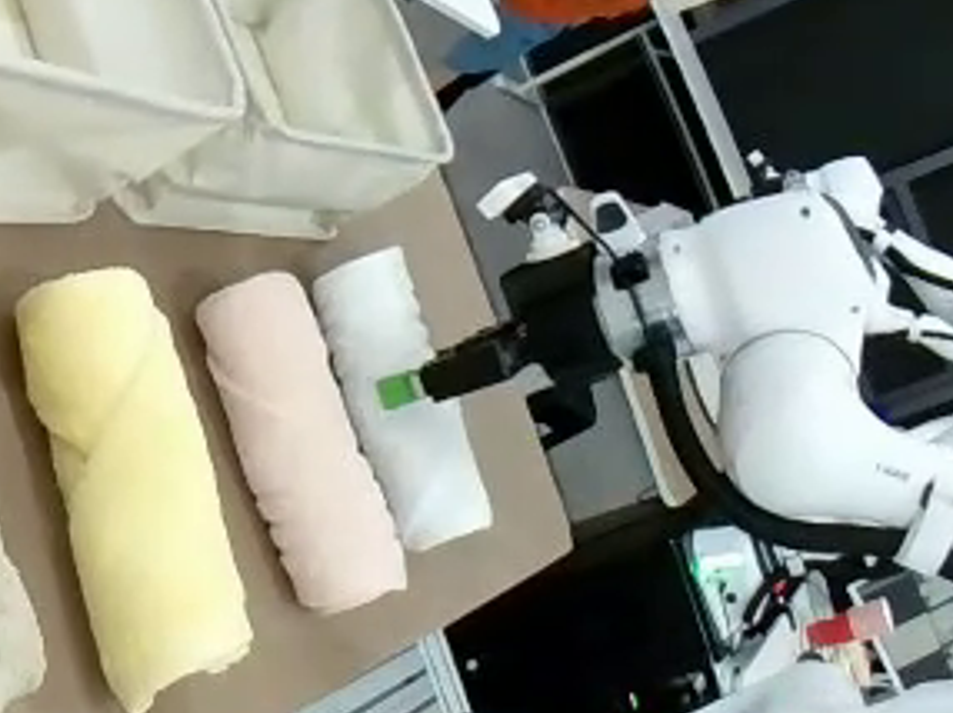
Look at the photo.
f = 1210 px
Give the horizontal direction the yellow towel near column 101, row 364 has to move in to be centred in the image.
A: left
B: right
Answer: B
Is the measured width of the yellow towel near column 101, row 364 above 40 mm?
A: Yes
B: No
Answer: A
